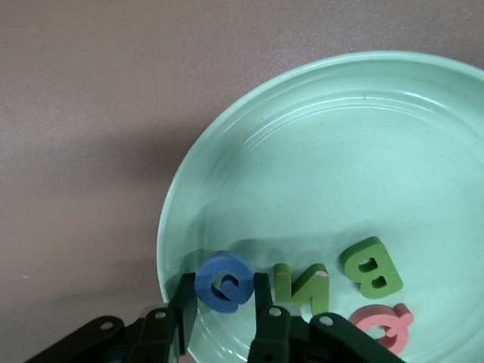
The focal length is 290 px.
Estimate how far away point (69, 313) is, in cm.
18.8
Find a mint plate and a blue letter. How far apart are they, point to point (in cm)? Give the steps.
Mint plate: at (318, 150), depth ≈ 14.8 cm
Blue letter: at (224, 283), depth ≈ 14.2 cm
Gap in the image plane ≈ 8.0 cm
Depth gap = 14.8 - 14.2 = 0.6 cm
Distance = sqrt(gap in the image plane^2 + depth gap^2) = sqrt(8.0^2 + 0.6^2) = 8.0 cm
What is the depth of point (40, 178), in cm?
16.8
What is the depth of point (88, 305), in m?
0.186
